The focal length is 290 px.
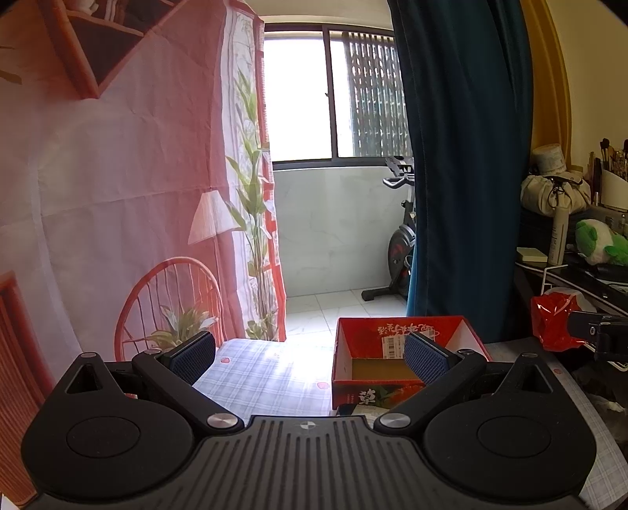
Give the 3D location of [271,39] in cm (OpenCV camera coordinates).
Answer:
(-30.4, -181.2, 182.3)

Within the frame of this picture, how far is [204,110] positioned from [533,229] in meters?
0.970

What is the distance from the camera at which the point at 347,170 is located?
2.152 metres

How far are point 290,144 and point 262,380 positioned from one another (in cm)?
191.4

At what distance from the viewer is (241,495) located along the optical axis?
3.6 centimetres

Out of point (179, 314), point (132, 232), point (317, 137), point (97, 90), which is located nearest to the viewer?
point (97, 90)

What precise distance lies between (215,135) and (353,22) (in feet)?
6.797

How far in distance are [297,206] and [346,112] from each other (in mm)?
882

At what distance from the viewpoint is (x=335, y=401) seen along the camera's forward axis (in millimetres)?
464

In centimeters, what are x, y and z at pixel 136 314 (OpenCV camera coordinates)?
(-32.4, 9.3, 47.6)

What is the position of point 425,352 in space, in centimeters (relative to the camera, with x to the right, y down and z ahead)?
(5.1, 3.8, 11.7)

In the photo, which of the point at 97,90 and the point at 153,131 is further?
the point at 153,131

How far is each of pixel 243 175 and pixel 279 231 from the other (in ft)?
4.240

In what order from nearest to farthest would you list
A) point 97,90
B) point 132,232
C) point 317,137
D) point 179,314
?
point 97,90 < point 132,232 < point 179,314 < point 317,137

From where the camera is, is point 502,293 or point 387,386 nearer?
point 387,386

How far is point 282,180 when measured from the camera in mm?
2102

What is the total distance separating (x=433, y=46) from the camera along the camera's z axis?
50.2 centimetres

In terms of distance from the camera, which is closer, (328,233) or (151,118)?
(151,118)

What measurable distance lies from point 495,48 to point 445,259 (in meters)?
0.558

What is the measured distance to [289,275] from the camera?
2.322 m

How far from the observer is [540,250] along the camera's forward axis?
25.18 inches

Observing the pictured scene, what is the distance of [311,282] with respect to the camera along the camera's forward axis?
2.359 meters

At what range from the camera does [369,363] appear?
0.666 m
